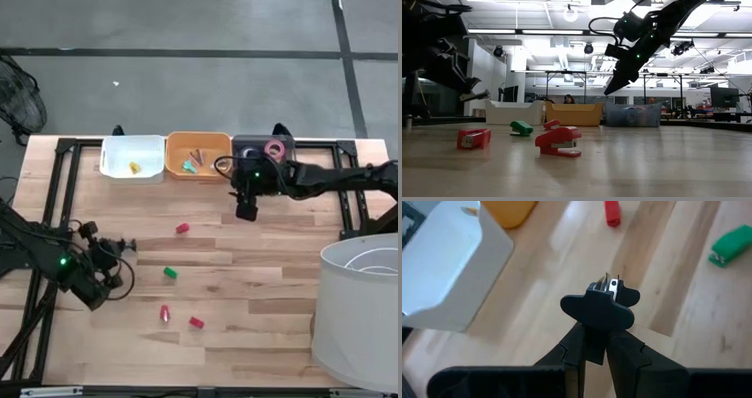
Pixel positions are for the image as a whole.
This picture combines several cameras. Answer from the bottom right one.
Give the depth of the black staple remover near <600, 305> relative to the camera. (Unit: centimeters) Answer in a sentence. The black staple remover near <600, 305> lies at roughly 8.7 cm from the camera.
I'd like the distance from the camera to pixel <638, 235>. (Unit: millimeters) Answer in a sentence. From the viewpoint of this photo, pixel <638, 235> is 215 mm away.
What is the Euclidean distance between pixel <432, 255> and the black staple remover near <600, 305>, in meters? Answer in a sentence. The Euclidean distance from pixel <432, 255> to the black staple remover near <600, 305> measures 0.362 m.
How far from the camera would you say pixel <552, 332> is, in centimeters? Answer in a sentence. The camera is separated from pixel <552, 332> by 21.2 cm.
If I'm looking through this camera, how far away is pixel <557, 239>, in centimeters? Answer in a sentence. Along the camera's viewing axis, pixel <557, 239> is 27.2 cm out.
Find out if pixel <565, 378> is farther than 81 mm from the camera no
